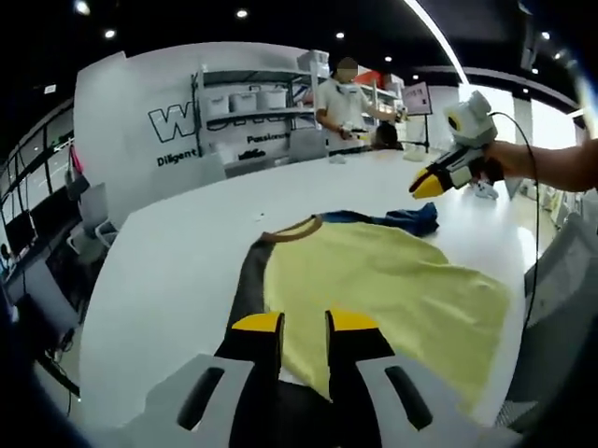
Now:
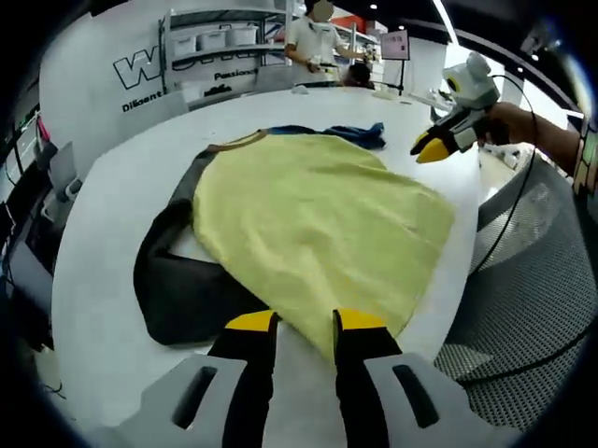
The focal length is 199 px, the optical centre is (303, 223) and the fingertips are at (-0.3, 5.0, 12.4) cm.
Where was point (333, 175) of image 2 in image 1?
[402, 278]
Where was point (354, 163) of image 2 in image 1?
[420, 261]
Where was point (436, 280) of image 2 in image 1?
[495, 366]
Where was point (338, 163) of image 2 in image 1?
[404, 262]
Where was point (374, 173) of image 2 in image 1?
[438, 268]
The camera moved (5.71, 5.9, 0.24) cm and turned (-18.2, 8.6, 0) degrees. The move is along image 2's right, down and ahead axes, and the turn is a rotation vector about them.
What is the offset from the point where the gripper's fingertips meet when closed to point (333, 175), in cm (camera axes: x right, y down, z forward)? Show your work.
Same point in image 1: (402, 278)
Lens distortion: too large to triangulate
Depth by eye: about 27.3 cm
Right of the camera = (x - centre x) * depth / focal length = (333 - 303) * 27.3 / 199 = 4.1 cm
Down from the camera = (y - centre y) * depth / focal length = (175 - 223) * 27.3 / 199 = -6.6 cm
Offset = (right, down, depth) - fingertips = (4.1, -6.6, 27.3) - (-0.3, 5.0, 12.4) = (4.4, -11.6, 14.9) cm
Would the fingertips close on that exact spot? no
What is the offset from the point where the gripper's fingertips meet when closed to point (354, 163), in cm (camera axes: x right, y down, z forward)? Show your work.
Same point in image 1: (420, 261)
Lens distortion: too large to triangulate
Depth by eye: about 29.0 cm
Right of the camera: about 7.9 cm
Down from the camera: about -9.2 cm
Offset = (right, down, depth) - fingertips = (7.9, -9.2, 29.0) - (-0.3, 5.0, 12.4) = (8.2, -14.2, 16.6) cm
Would the fingertips close on that exact spot? no
